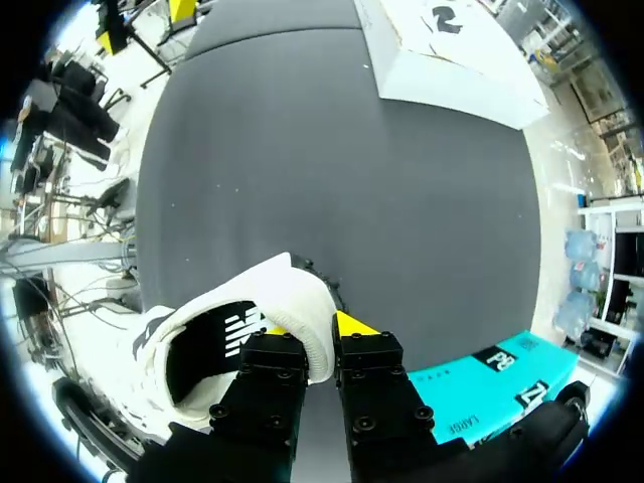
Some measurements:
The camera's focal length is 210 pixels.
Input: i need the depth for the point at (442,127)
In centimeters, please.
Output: 23.8cm
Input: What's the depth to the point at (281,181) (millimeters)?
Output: 244mm
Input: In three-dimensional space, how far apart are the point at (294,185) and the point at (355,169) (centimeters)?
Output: 7.5cm
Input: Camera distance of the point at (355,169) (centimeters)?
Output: 24.2cm
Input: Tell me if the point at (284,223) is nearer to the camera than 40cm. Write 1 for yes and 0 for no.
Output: 1
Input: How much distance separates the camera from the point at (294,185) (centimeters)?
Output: 24.4cm
